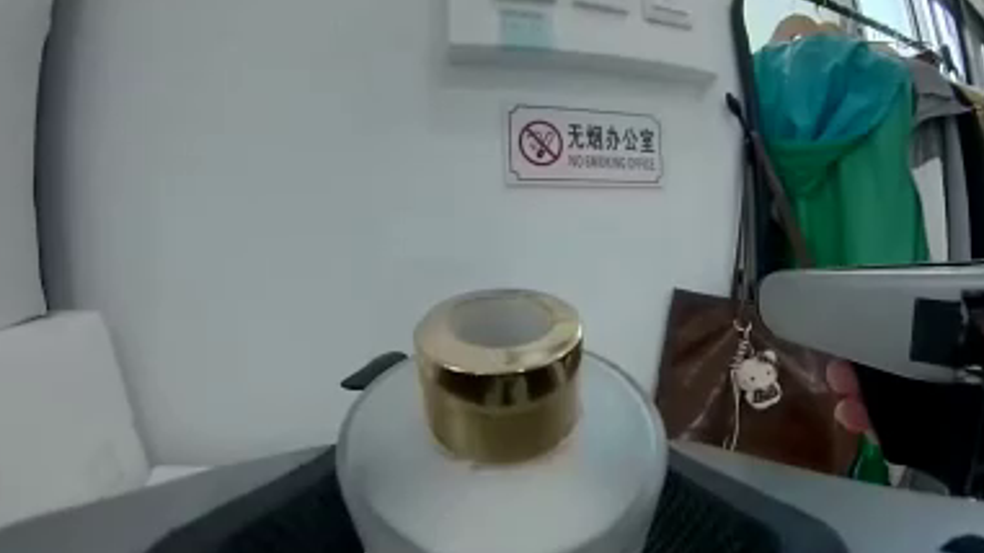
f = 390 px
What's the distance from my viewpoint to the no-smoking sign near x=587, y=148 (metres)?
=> It's about 0.540 m away.
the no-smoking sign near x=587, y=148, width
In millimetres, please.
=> I'd say 114 mm.
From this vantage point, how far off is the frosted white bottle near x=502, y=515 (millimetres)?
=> I'd say 71 mm.
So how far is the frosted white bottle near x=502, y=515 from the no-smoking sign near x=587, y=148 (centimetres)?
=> About 53.1 cm.
